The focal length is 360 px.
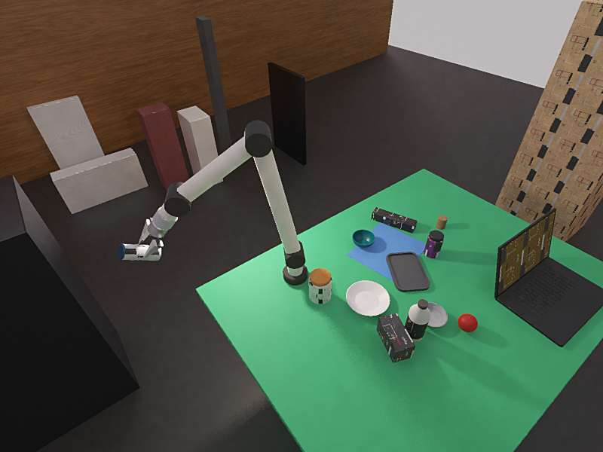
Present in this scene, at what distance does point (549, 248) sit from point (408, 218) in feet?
1.800

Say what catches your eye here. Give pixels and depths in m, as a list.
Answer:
- jar (433, 244): 1.411 m
- can (137, 252): 1.191 m
- bowl (363, 238): 1.555 m
- tray (407, 272): 1.410 m

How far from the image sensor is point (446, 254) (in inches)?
58.39

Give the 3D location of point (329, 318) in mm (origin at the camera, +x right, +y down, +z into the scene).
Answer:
(100, 328, 1265)

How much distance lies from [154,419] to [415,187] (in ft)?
5.730

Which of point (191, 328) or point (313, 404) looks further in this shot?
point (191, 328)

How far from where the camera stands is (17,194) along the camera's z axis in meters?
1.291

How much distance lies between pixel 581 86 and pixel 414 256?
149.5cm

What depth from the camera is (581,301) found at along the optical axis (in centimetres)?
127.7

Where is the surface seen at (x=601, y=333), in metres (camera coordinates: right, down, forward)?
(1.006, 0.360, 1.195)

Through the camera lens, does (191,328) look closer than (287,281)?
No

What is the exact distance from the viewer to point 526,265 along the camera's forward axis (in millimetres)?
1352

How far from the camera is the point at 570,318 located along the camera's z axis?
122.7 centimetres

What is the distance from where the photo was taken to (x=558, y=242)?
1.516 metres

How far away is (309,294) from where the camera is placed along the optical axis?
1.316 meters

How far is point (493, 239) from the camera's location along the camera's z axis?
1.543 m

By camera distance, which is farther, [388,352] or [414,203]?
[414,203]

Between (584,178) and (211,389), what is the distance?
2.472m
